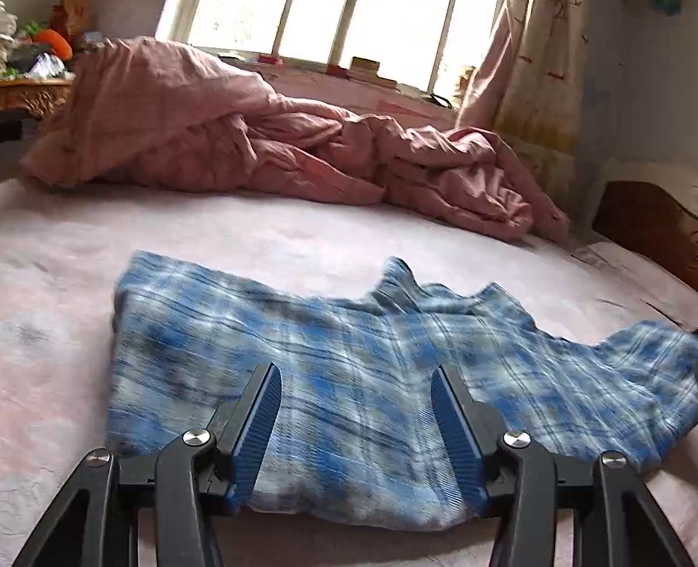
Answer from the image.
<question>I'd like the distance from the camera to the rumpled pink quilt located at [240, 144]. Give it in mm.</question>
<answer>That's 583 mm.</answer>
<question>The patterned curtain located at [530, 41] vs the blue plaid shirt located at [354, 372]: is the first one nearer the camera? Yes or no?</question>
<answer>No</answer>
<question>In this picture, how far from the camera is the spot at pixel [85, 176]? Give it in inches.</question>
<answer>Estimated at 16.3 in.</answer>
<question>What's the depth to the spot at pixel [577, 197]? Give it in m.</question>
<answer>Somewhere near 1.502 m.</answer>
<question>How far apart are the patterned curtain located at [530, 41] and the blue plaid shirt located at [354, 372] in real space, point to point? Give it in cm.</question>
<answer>Estimated: 149.4 cm.</answer>
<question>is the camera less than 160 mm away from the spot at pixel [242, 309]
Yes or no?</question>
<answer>No</answer>
